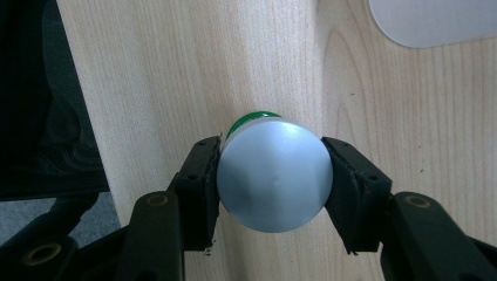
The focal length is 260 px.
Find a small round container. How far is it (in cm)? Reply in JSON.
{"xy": [274, 168], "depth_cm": 8.4}
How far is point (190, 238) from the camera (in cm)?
7.7
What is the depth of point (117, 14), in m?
0.12
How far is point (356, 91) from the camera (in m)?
0.13
